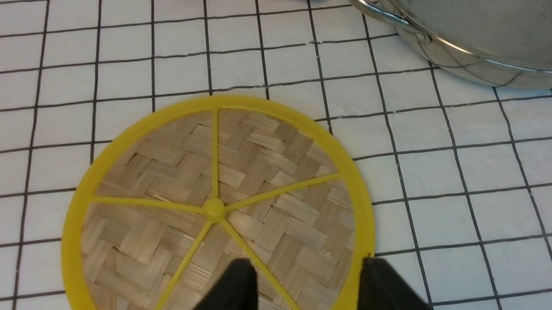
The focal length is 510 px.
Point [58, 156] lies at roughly 16.0 inches from the camera.
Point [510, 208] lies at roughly 14.8 inches from the camera.
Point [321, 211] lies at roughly 14.0 inches from the camera.
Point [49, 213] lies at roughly 15.2 inches from the camera.
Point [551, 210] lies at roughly 14.8 inches from the camera.
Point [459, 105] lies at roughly 16.5 inches from the camera.
